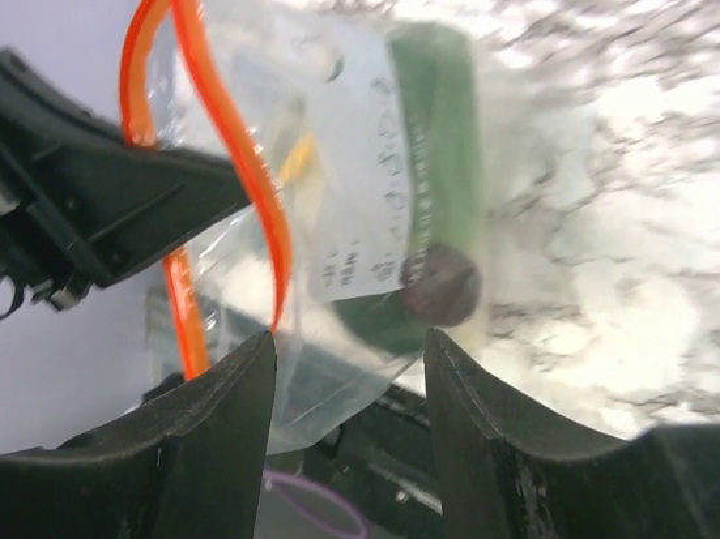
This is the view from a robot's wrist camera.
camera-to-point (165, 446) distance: 72 millimeters
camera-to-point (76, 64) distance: 614 millimeters
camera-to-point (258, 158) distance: 189 millimeters
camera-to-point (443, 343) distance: 130 millimeters
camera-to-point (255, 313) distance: 603 millimeters
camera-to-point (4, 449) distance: 654 millimeters
